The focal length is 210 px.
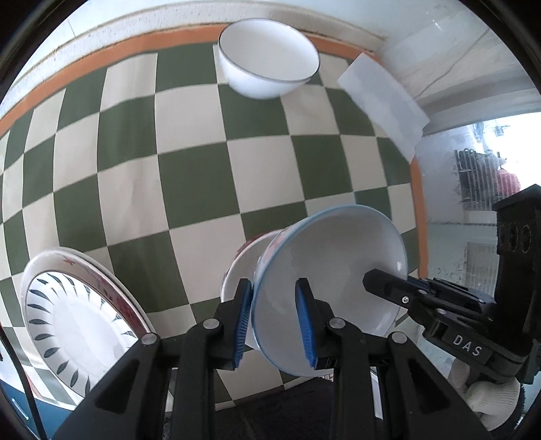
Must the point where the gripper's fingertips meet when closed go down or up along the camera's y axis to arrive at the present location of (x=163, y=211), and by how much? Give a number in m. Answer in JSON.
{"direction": "up", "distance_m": 0.052}

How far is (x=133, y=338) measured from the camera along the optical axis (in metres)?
0.14

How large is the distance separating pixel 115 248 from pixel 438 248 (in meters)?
0.63

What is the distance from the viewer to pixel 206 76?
0.18m

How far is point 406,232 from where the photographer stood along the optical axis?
29.4 centimetres

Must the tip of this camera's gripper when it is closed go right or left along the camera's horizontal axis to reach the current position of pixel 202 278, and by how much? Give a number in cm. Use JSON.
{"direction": "left", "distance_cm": 6.9}

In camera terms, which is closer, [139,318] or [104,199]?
[139,318]

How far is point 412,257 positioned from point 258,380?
0.32m

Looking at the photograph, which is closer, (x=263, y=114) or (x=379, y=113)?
(x=263, y=114)

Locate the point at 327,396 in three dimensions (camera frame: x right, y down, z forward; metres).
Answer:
(0.079, 0.239, 0.214)

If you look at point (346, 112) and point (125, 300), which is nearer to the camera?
point (125, 300)

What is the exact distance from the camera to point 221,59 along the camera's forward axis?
148 millimetres

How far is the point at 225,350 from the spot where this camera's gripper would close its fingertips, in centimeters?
6.9

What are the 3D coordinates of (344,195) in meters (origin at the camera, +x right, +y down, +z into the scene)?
(0.092, -0.041, 0.248)

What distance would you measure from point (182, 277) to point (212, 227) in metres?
0.06

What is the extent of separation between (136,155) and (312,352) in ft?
0.72

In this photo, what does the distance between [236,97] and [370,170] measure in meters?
0.20

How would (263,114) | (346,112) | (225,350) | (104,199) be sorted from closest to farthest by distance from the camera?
(225,350) < (104,199) < (263,114) < (346,112)

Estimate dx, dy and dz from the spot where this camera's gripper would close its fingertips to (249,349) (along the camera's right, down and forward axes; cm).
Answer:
(-2.6, 10.7, 8.3)

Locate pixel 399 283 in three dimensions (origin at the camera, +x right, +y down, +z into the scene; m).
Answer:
(0.087, 0.037, 0.119)

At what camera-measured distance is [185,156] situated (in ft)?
0.61

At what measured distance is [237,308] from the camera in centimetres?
8.5

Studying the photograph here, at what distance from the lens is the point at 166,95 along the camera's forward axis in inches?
6.80

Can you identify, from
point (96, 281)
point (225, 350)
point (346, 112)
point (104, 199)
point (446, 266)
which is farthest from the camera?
point (446, 266)

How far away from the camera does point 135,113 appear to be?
16.3 cm

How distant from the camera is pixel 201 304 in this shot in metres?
0.20

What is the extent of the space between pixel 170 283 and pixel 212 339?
0.469ft
